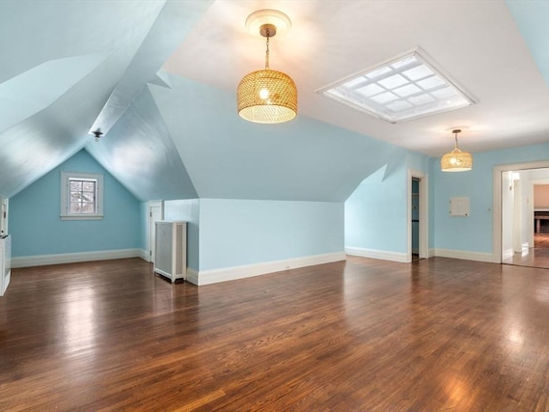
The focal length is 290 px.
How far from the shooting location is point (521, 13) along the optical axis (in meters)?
1.88

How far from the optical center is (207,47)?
7.92 feet

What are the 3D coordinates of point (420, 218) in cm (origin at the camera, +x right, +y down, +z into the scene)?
(358, 31, 714)

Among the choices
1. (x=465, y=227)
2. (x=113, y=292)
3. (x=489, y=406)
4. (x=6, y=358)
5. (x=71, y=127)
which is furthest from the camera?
(x=465, y=227)

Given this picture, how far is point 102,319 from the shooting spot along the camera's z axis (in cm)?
308

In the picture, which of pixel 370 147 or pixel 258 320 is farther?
pixel 370 147

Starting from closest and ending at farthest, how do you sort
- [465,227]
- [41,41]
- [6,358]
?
[41,41] < [6,358] < [465,227]

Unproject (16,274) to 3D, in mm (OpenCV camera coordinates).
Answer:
(-4720, 1256, 5285)

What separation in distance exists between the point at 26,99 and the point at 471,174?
7.91 meters

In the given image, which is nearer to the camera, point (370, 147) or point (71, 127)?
point (71, 127)

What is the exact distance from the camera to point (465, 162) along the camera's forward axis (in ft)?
14.8

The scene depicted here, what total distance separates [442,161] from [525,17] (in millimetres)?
3001

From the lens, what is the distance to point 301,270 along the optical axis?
558cm

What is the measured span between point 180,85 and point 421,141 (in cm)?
451

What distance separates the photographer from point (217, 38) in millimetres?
2268

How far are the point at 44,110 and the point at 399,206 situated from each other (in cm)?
633

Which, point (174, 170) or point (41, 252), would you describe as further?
point (41, 252)

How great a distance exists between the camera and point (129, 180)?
636 cm

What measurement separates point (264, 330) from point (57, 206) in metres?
6.16

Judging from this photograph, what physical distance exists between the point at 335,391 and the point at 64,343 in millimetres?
2322

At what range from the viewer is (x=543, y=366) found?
217 centimetres

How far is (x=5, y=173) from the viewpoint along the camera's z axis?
3.32m

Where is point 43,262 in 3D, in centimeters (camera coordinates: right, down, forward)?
(-498, 123, 623)
